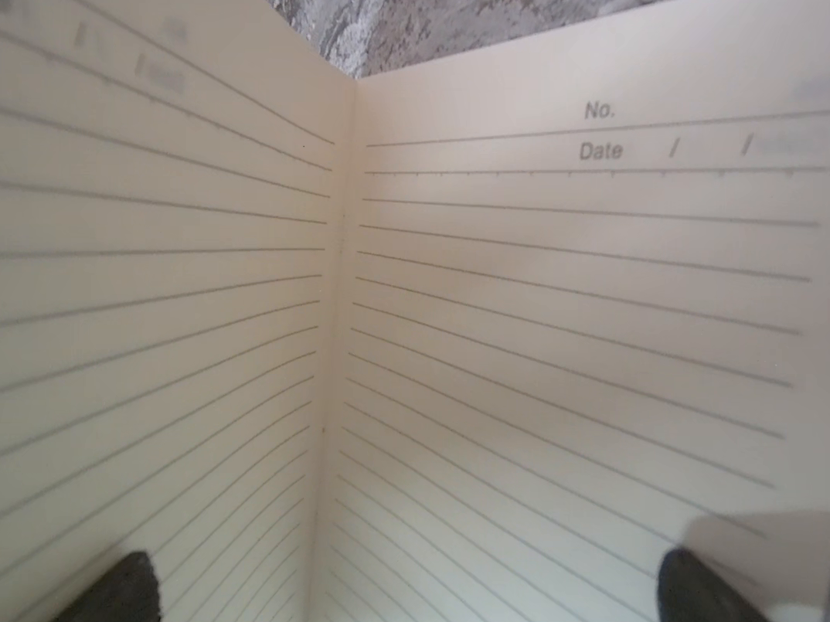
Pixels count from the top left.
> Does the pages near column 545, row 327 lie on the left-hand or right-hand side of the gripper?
It's right for the pages near column 545, row 327.
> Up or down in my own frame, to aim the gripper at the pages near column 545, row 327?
Move the gripper up.
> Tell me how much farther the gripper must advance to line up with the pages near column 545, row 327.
Looks like 4 cm.
